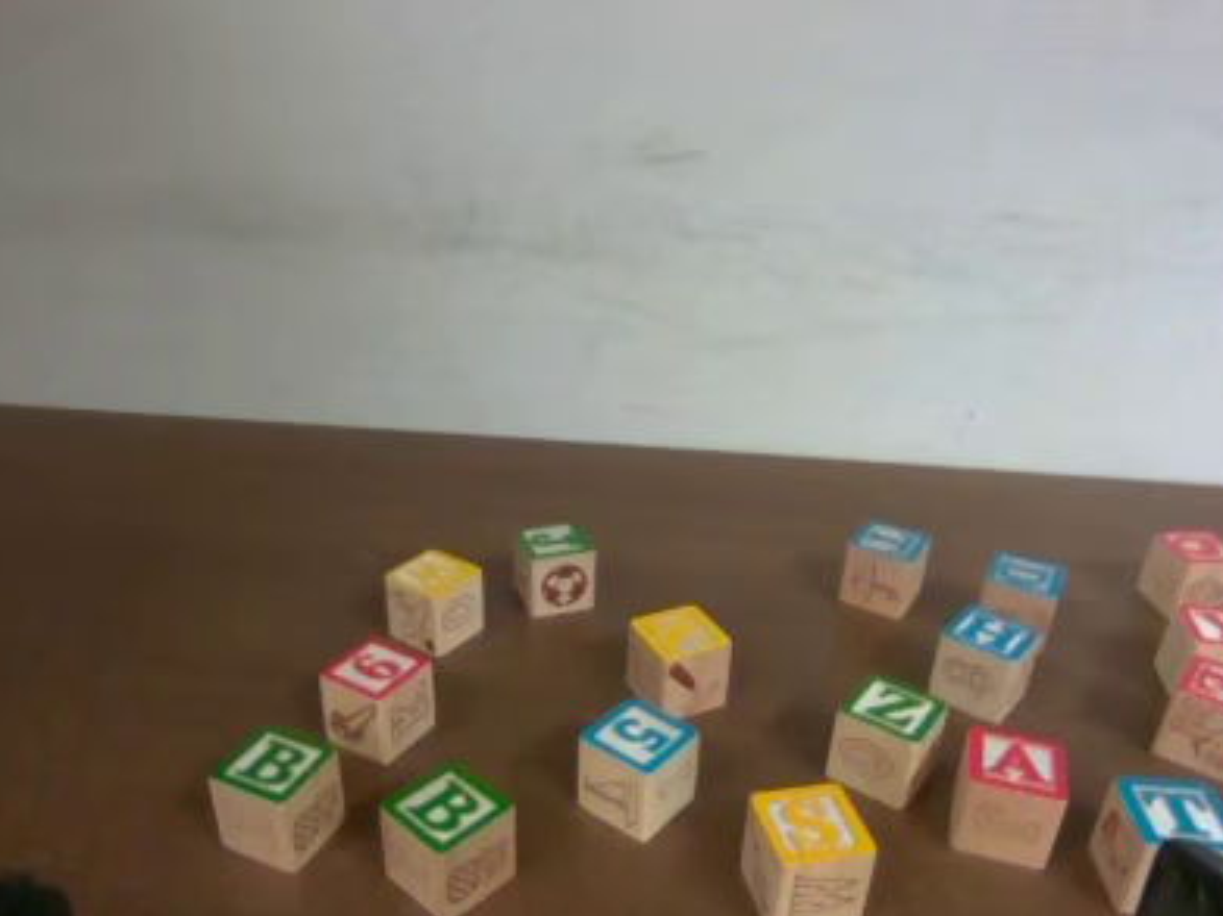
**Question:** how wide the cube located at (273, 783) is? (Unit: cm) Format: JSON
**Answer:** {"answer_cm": 4.6}

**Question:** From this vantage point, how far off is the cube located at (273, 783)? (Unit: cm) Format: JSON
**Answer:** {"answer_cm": 31.8}

